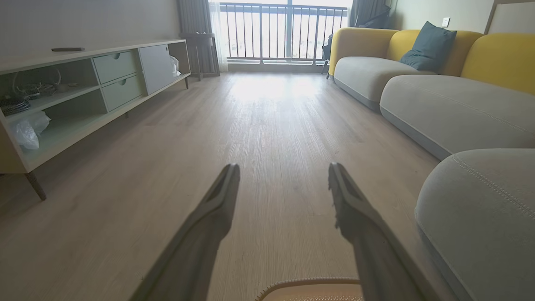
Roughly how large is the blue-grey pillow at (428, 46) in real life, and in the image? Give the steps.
True span ≈ 32.5 cm
Opposite edges: (418, 69), (438, 27)
Span in pixels = √((438 - 418)² + (69 - 27)²) = 47 px
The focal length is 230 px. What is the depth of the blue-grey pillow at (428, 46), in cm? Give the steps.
Depth = focal length × true span / span in pixels = 230 × 32.5 / 47 = 159.0 cm
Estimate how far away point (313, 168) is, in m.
1.06
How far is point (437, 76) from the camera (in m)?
1.37
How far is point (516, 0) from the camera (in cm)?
140.7
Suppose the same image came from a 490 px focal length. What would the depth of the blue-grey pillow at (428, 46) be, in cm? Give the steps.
Depth = focal length × true span / span in pixels = 490 × 32.5 / 47 = 338.8 cm
